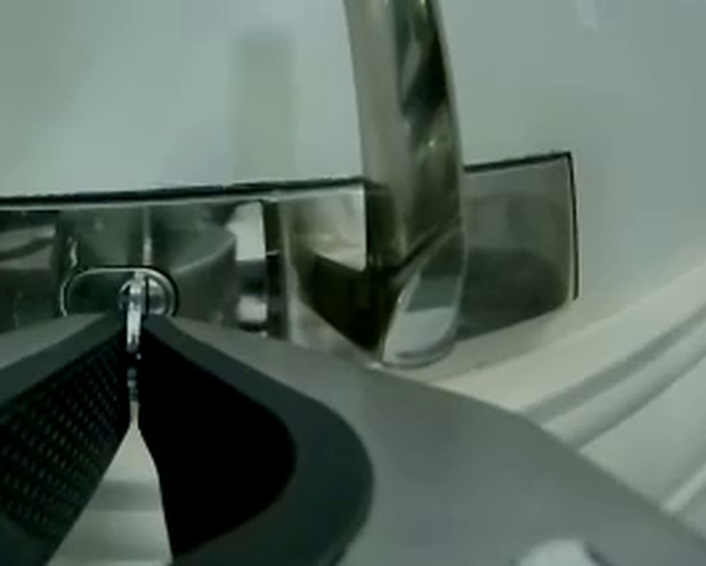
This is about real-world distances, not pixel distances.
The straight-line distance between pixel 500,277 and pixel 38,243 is 18.3 centimetres.
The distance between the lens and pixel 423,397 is 9.5 centimetres.
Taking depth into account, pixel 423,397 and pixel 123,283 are 9.3 centimetres apart.
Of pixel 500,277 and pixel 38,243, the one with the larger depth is pixel 500,277.
